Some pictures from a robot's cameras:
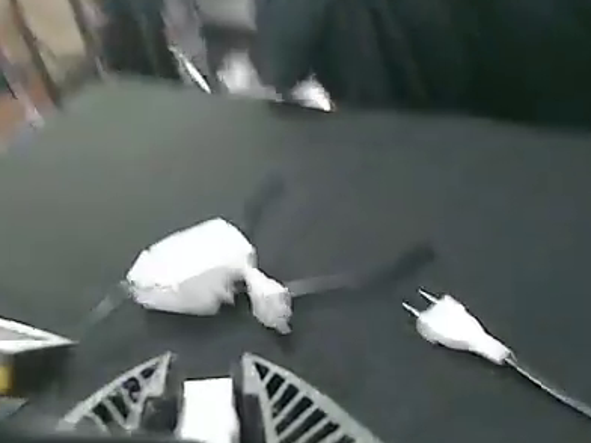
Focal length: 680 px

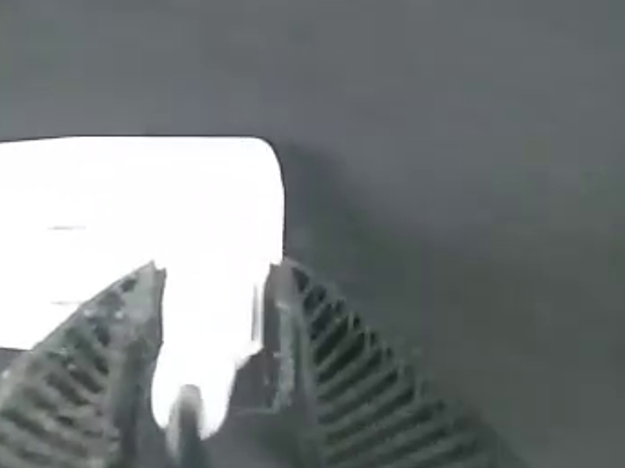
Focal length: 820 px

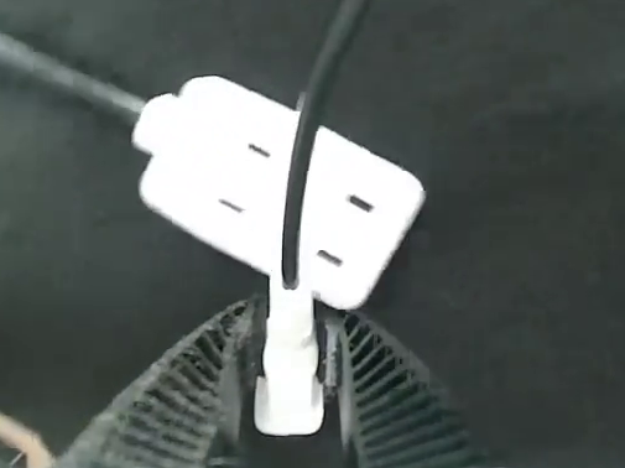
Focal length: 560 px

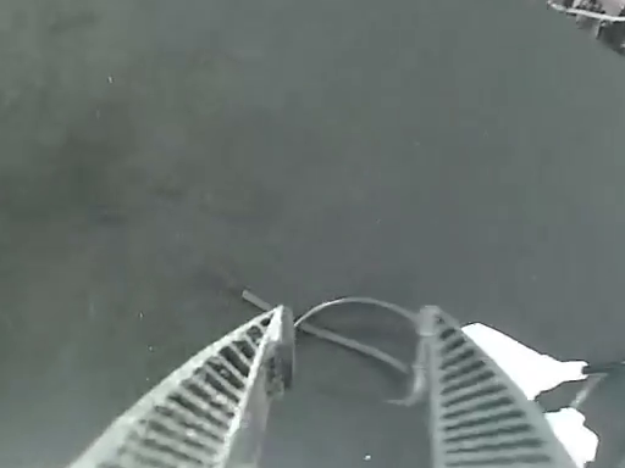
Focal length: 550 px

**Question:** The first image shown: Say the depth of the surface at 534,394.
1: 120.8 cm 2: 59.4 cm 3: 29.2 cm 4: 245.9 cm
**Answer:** 3

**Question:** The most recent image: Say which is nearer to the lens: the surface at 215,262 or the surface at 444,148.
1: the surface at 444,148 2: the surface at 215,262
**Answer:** 2

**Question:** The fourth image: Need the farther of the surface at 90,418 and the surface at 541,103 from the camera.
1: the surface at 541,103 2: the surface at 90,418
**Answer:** 1

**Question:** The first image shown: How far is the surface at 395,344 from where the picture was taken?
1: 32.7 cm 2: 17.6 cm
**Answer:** 1

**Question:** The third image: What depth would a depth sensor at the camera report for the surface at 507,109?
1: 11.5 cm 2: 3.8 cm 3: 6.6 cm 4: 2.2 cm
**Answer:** 1

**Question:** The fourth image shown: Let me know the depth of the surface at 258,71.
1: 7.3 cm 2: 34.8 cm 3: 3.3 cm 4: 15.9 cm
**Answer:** 2

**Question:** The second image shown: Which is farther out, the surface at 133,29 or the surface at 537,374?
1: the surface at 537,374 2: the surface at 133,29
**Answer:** 1

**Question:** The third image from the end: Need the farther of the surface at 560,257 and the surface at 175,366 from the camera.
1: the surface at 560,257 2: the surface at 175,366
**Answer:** 1

